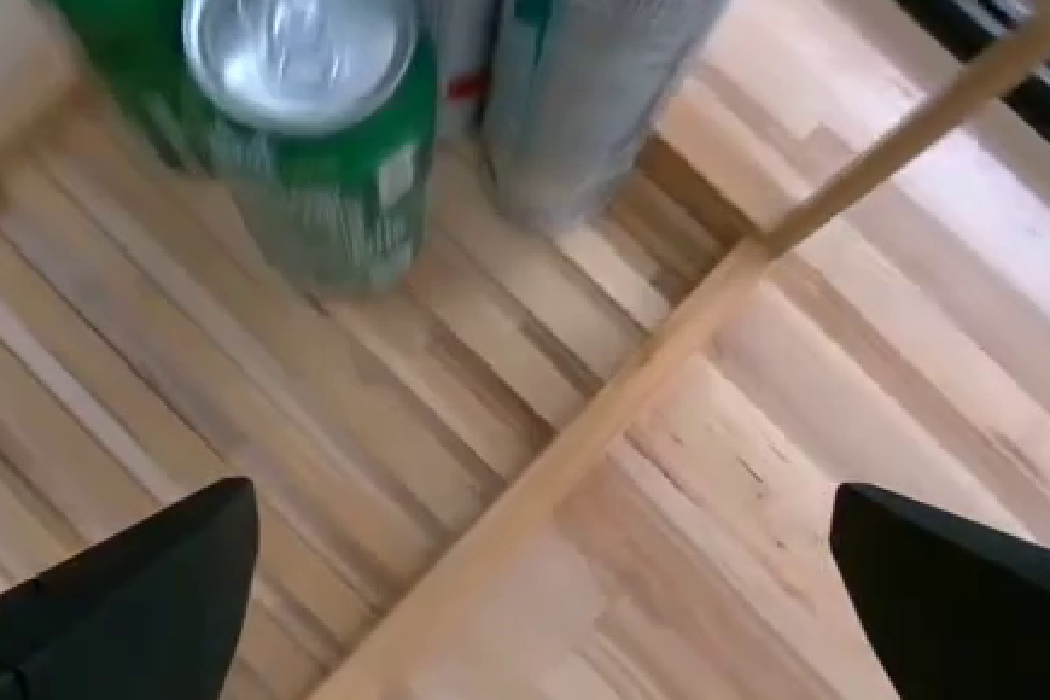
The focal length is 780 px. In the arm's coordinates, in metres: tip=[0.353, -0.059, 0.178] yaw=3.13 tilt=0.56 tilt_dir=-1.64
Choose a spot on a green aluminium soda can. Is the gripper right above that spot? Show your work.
Green aluminium soda can: at (312, 61)
Spot straight below the gripper: (501, 523)
Error right in the picture ≈ -0.051 m
Error up in the picture ≈ 0.102 m
Picture right, in the arm's axes = (cos(yaw), sin(yaw)) = (cos(3.13), sin(3.13)) = (-1.000, 0.012)
Picture up, in the arm's axes = (-sin(yaw), cos(yaw)) = (-0.012, -1.000)
Move = error right * picture right + error up * picture up = -0.051 * (-1.000, 0.012) + 0.102 * (-0.012, -1.000) = (0.050, -0.103) m
Goal = tip + move = (0.353, -0.059) + (0.050, -0.103) = (0.403, -0.162) m
Length of the move = sqrt(0.050^2 + (-0.103)^2) = 0.114 m
Lined up (within 0.02 m)? 0.114 >= 0.02, so no
